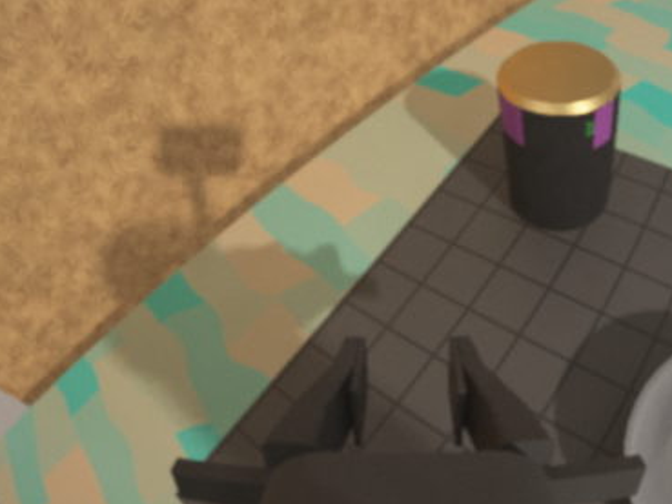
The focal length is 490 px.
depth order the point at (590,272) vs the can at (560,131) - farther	the point at (590,272)
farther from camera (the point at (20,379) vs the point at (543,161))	the point at (20,379)
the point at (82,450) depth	332 mm
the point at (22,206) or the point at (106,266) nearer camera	the point at (22,206)
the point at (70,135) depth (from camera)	402 mm
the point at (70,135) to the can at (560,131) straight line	409 mm
